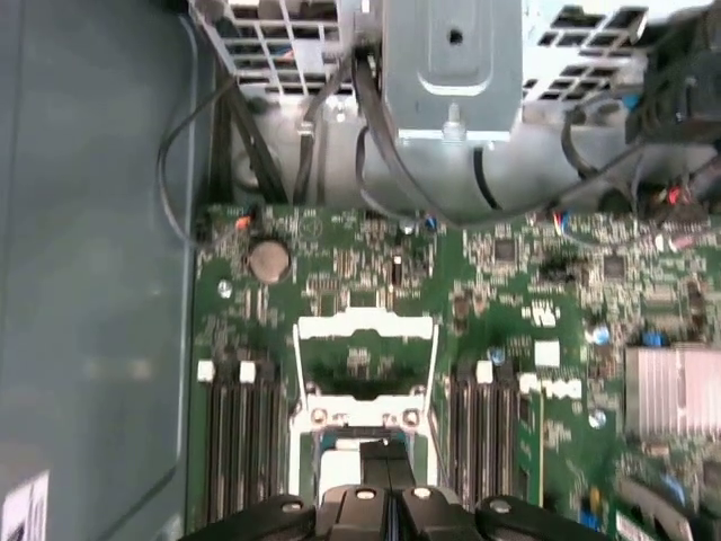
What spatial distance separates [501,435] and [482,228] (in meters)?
0.107

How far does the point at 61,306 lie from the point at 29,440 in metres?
0.038

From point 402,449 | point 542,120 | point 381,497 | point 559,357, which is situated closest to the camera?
point 381,497

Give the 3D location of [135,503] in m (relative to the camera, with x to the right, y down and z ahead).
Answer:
(-0.091, 0.093, 0.181)

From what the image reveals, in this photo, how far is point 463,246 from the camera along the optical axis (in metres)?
0.235

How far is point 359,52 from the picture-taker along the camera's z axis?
0.588 ft

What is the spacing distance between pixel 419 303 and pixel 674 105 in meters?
0.135

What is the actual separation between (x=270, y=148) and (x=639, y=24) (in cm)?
18.2

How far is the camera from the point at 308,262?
0.234 meters

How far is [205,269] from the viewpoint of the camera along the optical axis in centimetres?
23.4

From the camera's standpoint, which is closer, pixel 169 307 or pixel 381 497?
pixel 381 497

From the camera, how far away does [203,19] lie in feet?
0.582

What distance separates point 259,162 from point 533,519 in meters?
0.210

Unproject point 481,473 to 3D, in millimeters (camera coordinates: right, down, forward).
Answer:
(63, 101, 225)

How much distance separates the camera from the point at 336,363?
0.232 metres

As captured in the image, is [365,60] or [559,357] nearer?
[365,60]

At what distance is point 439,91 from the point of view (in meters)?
0.155

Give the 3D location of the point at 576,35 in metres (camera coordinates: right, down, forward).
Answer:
(0.090, -0.099, 0.183)

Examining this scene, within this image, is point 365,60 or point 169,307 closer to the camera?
point 365,60

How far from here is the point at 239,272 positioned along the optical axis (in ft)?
0.768

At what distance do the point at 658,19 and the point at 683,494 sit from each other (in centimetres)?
22.1

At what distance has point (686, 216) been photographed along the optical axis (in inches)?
9.11

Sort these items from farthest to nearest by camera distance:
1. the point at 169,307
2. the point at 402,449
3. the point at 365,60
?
the point at 169,307, the point at 365,60, the point at 402,449
